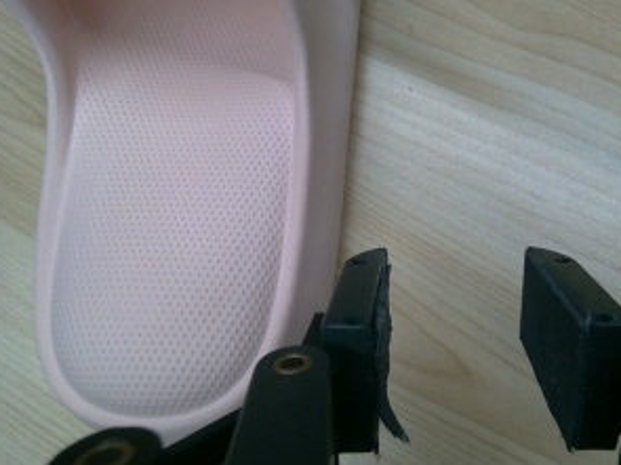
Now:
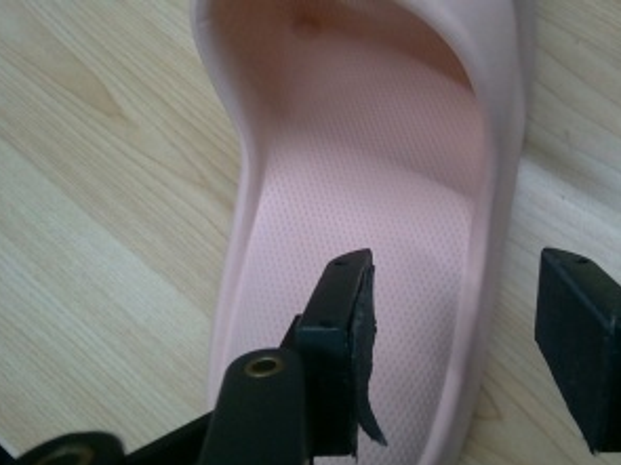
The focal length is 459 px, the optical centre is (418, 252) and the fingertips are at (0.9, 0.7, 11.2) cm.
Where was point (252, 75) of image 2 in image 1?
out of view
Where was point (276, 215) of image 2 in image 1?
[94, 135]
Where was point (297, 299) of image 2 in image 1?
[119, 231]
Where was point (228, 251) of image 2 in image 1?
[43, 189]
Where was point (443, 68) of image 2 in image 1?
out of view
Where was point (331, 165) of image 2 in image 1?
[153, 75]
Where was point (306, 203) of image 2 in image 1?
[126, 116]
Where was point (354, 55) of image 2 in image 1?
out of view
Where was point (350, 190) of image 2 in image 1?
[173, 96]
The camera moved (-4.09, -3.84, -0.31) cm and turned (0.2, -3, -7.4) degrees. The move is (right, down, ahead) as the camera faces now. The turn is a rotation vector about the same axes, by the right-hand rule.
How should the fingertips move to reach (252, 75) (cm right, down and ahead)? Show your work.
Match in image 1: out of view, so can't triangulate
Depth: about 14.1 cm
Right of the camera = (x - centre x) * depth / focal length = (252 - 418) * 14.1 / 459 = -5.1 cm
Down from the camera = (y - centre y) * depth / focal length = (75 - 252) * 14.1 / 459 = -5.4 cm
From the fingertips = (right, down, depth) - fingertips = (-5.1, -5.4, 14.1) - (0.9, 0.7, 11.2) = (-6.0, -6.1, 2.9) cm
Would the fingertips close on that exact spot? no
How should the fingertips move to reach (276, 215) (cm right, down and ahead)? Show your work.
Match in image 1: (94, 135)
Lens distortion: small
With the camera's turn undone = (94, 135) rotated by (-0.2, 3, 7.4) degrees = (146, 103)
Shift in x = 146 - 276 = -130 px
Pixels from centre = 146 - 418 = -272 px
Depth = (focal length * move right - pixels from centre * move ahead) / shift = (459 * (-4.09) - (-272) * (-0.31)) / (-130) = (-1877.31 - 84.32) / (-130) = -1961.63 / (-130) = 15.1 cm
Right of the camera = (x - centre x) * depth / focal length = (276 - 418) * 15.1 / 459 = -4.7 cm
Down from the camera = (y - centre y) * depth / focal length = (215 - 252) * 15.1 / 459 = -1.2 cm
From the fingertips = (right, down, depth) - fingertips = (-4.7, -1.2, 15.1) - (0.9, 0.7, 11.2) = (-5.6, -1.9, 3.9) cm
Would the fingertips close on that exact spot? no
